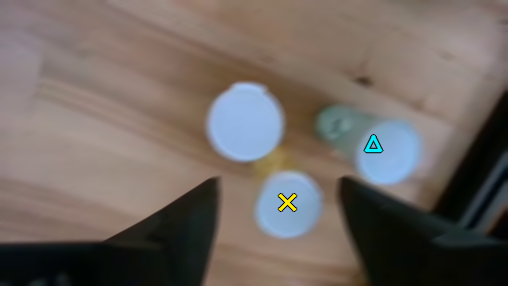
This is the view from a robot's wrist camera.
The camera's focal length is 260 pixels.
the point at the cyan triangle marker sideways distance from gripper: 3.3 centimeters to the right
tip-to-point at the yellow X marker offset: 0.0 centimeters to the right, 0.1 centimeters down, 1.0 centimeters back
